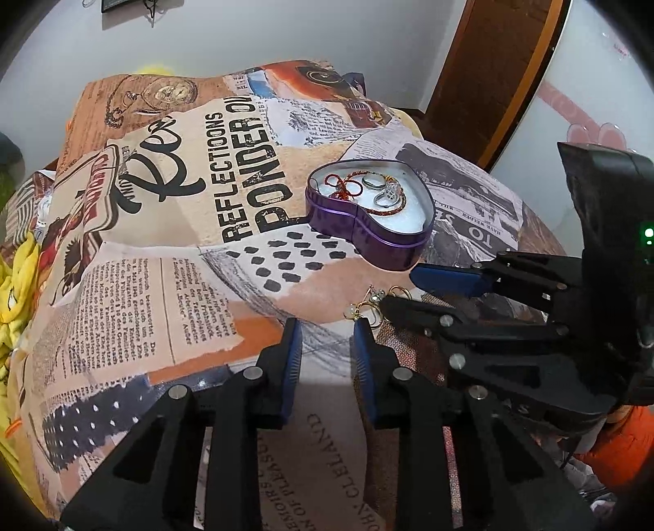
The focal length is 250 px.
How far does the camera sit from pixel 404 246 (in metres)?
0.159

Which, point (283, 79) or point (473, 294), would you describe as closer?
point (473, 294)

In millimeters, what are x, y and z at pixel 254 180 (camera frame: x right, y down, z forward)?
(-71, -80, 225)

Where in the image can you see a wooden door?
(490,73)

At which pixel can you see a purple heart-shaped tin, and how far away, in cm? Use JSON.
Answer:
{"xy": [403, 244], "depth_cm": 15.9}

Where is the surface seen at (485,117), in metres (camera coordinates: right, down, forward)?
(1.153, -1.071, 1.334)

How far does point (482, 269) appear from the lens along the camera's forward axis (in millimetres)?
143

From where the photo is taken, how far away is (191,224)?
179 mm

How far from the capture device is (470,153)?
1594 millimetres

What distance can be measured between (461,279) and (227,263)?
0.158m

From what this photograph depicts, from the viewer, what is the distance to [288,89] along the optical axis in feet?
1.656

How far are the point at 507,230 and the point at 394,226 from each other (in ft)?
0.496

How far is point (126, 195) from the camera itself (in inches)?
6.45

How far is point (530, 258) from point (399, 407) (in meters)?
0.147

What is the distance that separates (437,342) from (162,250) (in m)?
0.176

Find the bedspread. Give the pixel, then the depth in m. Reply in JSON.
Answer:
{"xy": [195, 229], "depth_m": 0.177}

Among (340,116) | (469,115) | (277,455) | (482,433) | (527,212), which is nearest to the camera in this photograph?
(482,433)

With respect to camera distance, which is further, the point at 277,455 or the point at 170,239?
the point at 170,239

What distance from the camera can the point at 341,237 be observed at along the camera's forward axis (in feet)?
0.627

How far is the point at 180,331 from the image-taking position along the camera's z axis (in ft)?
0.345
